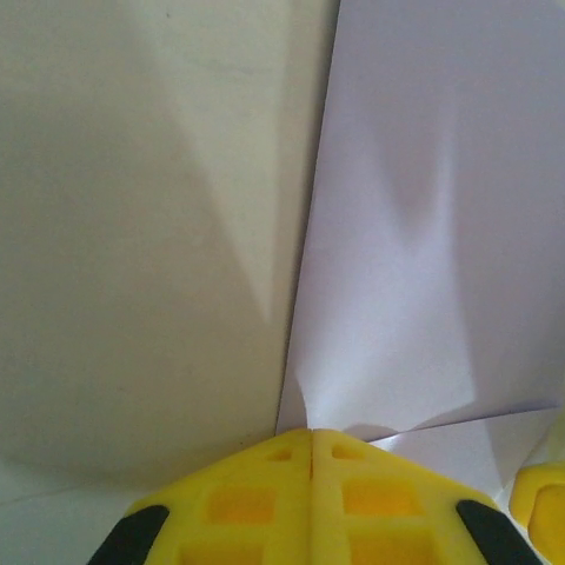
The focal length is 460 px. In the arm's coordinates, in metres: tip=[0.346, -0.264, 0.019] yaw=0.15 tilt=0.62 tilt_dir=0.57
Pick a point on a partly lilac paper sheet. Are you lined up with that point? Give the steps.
Partly lilac paper sheet: pixel (472, 124)
Spot straight below the gripper: (308, 450)
Offset right in the picture ≈ 0.042 m
Offset up in the picture ≈ 0.065 m
Picture right, in the arm's axes = (cos(yaw), sin(yaw)) = (cos(0.15), sin(0.15)) = (0.989, 0.149)
Picture up, in the arm's axes = (-sin(yaw), cos(yaw)) = (-0.149, 0.989)
Move = offset right * picture right + offset up * picture up = 0.042 * (0.989, 0.149) + 0.065 * (-0.149, 0.989) = (0.032, 0.071) m
Target = tip + move = (0.346, -0.264) + (0.032, 0.071) = (0.378, -0.193) m
Length of the move = sqrt(0.032^2 + 0.071^2) = 0.078 m
Lined up (within 0.02 m)? 0.078 >= 0.02, so no
